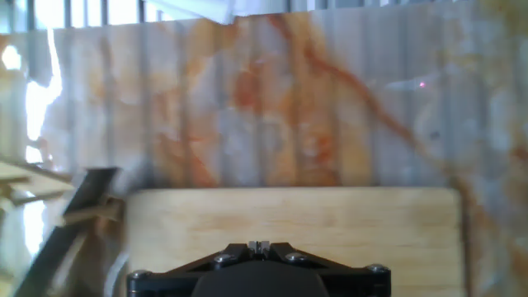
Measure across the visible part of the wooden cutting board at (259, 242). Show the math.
Actual size ≈ 33.3 cm
Edge pixels: (129, 242), (460, 242)
Size in the image = 460 − 129 = 331 px
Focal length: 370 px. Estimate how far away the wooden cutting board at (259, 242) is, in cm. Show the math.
Depth = focal length × actual size / size in the image = 370 × 33.3 / 331 = 37.2 cm
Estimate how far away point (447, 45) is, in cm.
40.5
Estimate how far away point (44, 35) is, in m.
0.401
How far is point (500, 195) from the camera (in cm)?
39.9
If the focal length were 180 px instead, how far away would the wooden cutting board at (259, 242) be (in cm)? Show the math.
Depth = focal length × actual size / size in the image = 180 × 33.3 / 331 = 18.1 cm
